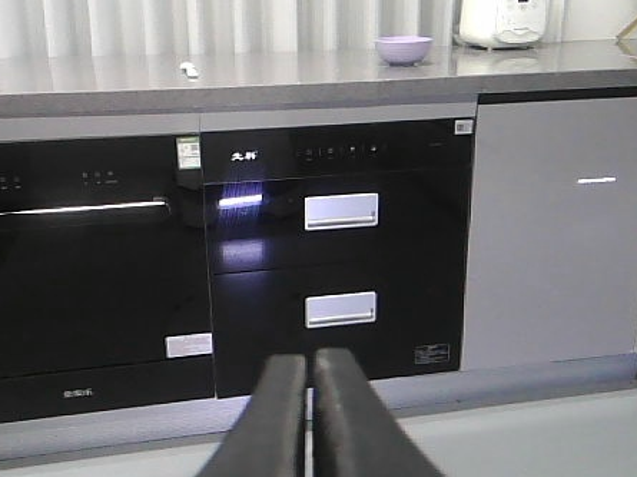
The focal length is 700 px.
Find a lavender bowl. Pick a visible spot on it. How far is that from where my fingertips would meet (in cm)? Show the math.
Where the fingertips would meet: pixel (307, 395), depth ≈ 12.0 cm
Lavender bowl: pixel (404, 50), depth ≈ 158.2 cm
Ahead = object depth − fingertip depth = 158.2 − 12.0 = 146.2 cm
Right of the fingertips ≈ 22.0 cm
Down from the fingertips ≈ -40.6 cm
Straight-line distance = √(ahead² + right² + down²) = √(146.2² + 22.0² + (-40.6)²) = 153.3 cm
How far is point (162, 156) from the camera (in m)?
1.396
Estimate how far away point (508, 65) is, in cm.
160.6
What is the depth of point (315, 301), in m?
1.572
